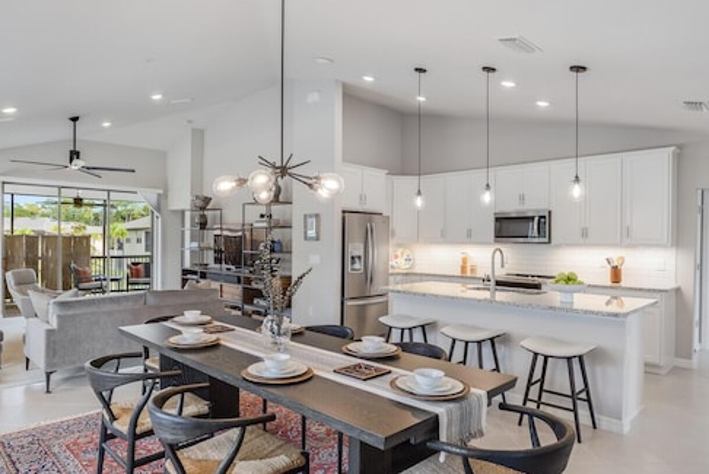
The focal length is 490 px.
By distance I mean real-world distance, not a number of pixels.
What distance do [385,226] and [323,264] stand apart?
109 centimetres

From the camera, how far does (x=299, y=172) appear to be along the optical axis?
22.5 ft

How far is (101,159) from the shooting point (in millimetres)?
9256

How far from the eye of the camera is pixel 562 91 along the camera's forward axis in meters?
4.78

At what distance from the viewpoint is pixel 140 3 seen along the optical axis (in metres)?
3.45

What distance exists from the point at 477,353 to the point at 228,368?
2751 millimetres

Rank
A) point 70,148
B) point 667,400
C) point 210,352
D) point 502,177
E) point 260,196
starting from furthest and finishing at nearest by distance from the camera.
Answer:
1. point 70,148
2. point 502,177
3. point 667,400
4. point 260,196
5. point 210,352

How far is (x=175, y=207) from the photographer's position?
979 centimetres

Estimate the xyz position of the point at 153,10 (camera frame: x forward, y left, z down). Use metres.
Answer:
(3.62, 1.50, -1.68)

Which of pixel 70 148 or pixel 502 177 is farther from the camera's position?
pixel 70 148

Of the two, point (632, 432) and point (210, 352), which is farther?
point (632, 432)

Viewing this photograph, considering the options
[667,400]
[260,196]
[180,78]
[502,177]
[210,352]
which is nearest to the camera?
[210,352]

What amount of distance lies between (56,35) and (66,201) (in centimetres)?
657

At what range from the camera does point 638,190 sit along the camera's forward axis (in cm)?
569

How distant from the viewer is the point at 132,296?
193 inches

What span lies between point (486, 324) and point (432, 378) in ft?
8.38

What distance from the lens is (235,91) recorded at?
723 cm

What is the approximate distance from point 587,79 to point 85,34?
13.3 ft

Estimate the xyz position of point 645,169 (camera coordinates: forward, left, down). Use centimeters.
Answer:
(564, -327, -75)

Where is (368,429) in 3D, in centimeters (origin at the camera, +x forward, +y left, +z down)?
(174, -5, 70)

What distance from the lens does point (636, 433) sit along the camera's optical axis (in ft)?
11.9

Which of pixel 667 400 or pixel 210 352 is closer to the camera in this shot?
pixel 210 352

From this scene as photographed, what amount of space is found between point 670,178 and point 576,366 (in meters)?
2.80
